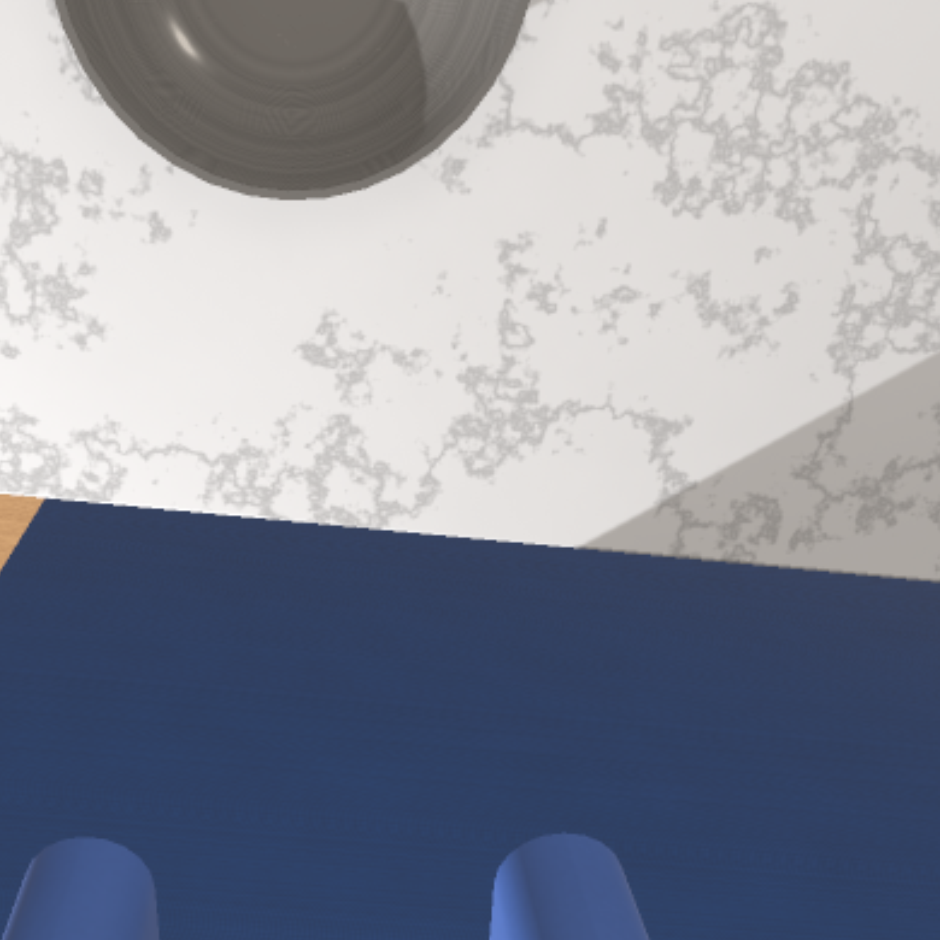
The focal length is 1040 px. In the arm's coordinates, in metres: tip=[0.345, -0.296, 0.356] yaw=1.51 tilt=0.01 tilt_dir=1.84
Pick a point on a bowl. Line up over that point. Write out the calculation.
Bowl: pixel (292, 54)
Spot straight below the gripper: (312, 294)
Error right in the image ≈ -0.006 m
Error up in the image ≈ 0.083 m
Image right, in the arm's axes = (cos(yaw), sin(yaw)) = (cos(1.51), sin(1.51)) = (0.061, 0.998)
Image up, in the arm's axes = (-sin(yaw), cos(yaw)) = (-0.998, 0.061)
Move = error right * image right + error up * image up = -0.006 * (0.061, 0.998) + 0.083 * (-0.998, 0.061) = (-0.083, -0.001) m
Goal = tip + move = (0.345, -0.296) + (-0.083, -0.001) = (0.262, -0.297) m
Length of the move = sqrt((-0.083)^2 + (-0.001)^2) = 0.083 m
Lined up already (within 0.02 m)? 0.083 >= 0.02, so no
